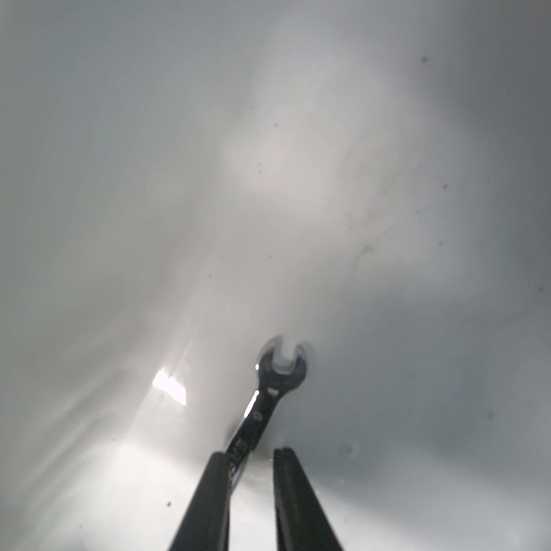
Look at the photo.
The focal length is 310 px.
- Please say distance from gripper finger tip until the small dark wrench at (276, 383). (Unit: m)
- 0.024 metres
